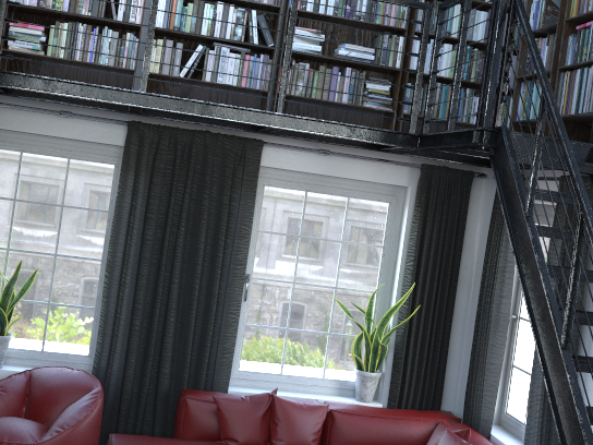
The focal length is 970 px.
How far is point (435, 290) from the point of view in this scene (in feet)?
22.9

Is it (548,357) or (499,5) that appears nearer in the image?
(548,357)

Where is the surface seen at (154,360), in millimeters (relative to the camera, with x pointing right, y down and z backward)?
(-977, 947, -6727)

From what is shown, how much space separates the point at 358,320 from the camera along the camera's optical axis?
23.6 feet

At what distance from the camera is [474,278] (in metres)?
7.17

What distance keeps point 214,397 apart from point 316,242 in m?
1.40

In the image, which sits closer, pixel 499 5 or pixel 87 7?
pixel 499 5

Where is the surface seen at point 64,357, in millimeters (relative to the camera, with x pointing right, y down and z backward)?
(-1606, 933, -6813)

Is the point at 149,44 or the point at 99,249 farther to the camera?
the point at 99,249

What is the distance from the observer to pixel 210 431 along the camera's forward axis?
6.45 metres

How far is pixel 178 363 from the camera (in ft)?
22.1

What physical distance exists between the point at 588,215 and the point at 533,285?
1.83 ft

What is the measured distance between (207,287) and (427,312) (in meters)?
1.61

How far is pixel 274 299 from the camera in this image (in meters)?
7.07

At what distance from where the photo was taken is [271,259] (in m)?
7.05

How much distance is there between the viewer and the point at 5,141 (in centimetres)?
667

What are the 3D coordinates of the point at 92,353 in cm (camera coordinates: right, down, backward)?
(-143, 92, -684)

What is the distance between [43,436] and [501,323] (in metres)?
3.05

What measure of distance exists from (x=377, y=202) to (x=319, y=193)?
1.47 feet

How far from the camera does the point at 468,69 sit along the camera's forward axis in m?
6.79

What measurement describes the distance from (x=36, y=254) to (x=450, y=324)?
2.99m

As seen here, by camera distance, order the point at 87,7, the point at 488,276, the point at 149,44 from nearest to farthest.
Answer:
the point at 149,44
the point at 87,7
the point at 488,276

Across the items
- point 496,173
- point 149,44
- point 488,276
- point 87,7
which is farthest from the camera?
point 488,276
